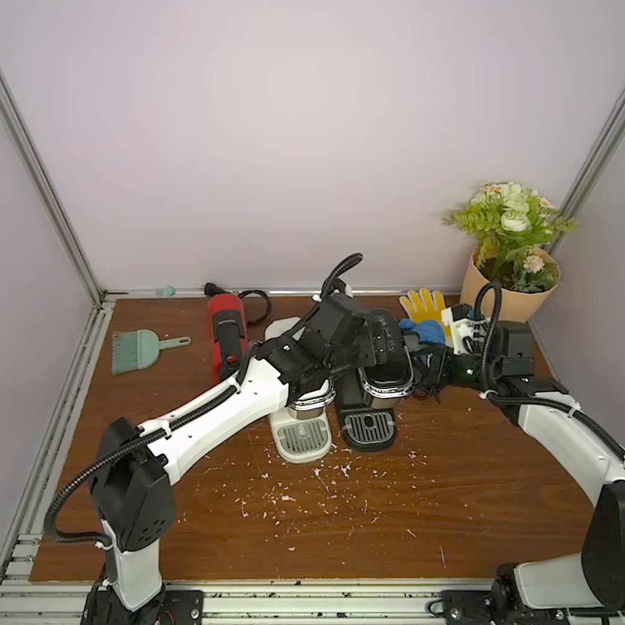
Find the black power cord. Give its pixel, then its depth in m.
(209, 289), 1.242 m
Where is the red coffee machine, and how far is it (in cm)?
(228, 320), 91.3 cm
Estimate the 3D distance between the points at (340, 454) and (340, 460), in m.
0.013
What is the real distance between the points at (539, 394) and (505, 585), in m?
0.298
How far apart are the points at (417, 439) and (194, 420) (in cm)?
61.7
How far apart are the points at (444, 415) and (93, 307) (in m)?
0.976
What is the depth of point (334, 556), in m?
0.810
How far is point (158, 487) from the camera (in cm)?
44.2
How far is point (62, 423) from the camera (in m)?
1.021
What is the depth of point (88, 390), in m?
1.050
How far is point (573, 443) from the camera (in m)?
0.523
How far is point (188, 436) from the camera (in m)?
0.484
